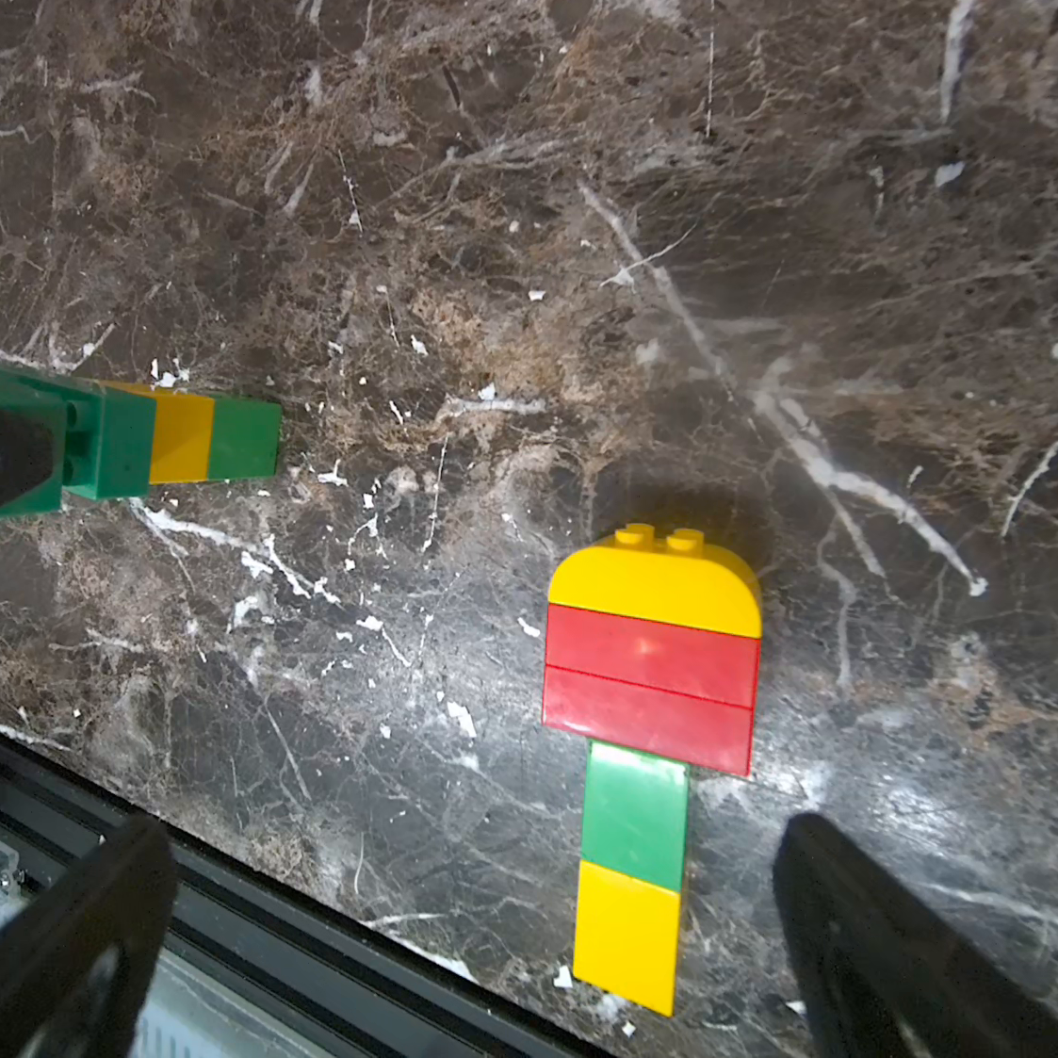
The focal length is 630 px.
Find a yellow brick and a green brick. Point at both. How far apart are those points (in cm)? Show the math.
Yellow brick: pixel (624, 957), depth ~ 20.1 cm
Green brick: pixel (637, 789), depth ~ 19.7 cm
Difference in the image plane ~ 5.2 cm
Depth difference = 20.1 - 19.7 = 0.4 cm
Straight-line distance = sqrt(difference in the image plane**2 + depth difference**2) = sqrt(5.2**2 + 0.4**2) = 5.2 cm
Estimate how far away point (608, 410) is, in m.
0.226
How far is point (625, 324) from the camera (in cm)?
22.3
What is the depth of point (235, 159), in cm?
29.4
